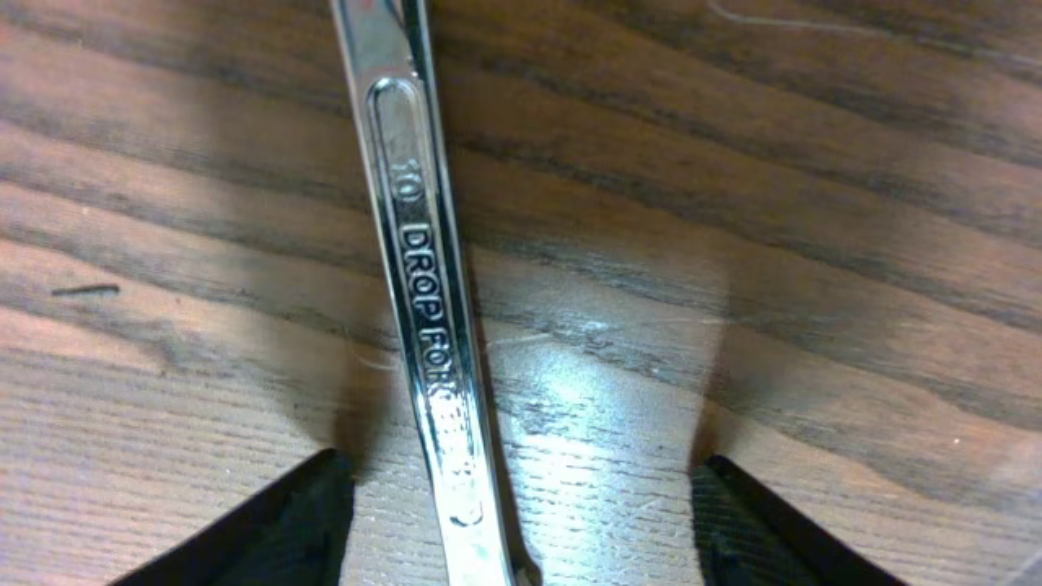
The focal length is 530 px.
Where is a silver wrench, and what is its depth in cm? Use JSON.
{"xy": [414, 163], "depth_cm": 6.7}
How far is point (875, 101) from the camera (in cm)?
6.6
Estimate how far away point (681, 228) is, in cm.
7.4
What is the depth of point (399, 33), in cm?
6.1
